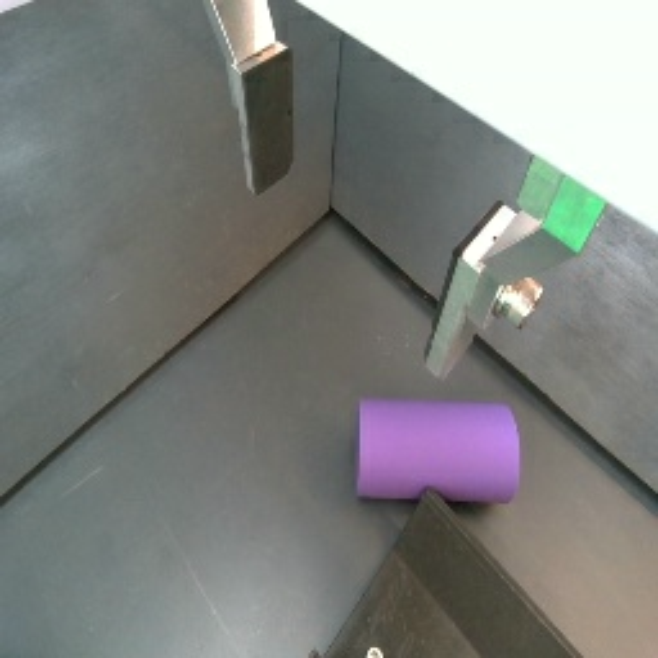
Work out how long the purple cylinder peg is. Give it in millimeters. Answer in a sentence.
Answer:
I'd guess 97 mm.
